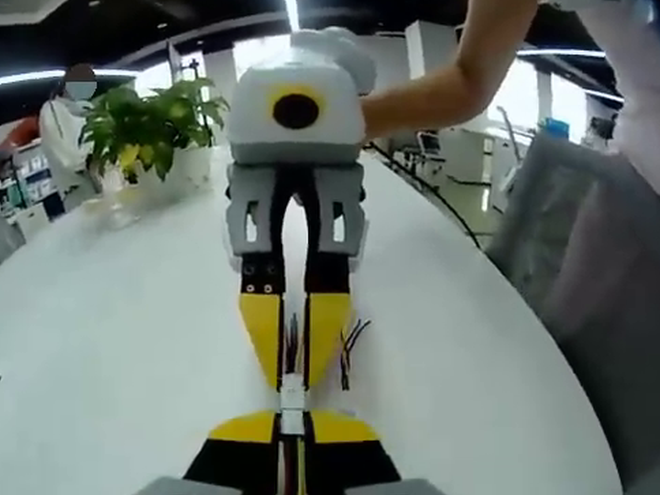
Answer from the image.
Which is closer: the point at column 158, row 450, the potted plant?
The point at column 158, row 450.
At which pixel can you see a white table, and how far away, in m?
column 67, row 362, 0.176 m
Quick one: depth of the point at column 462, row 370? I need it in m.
0.182 m.
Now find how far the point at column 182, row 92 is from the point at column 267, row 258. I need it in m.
0.579 m.
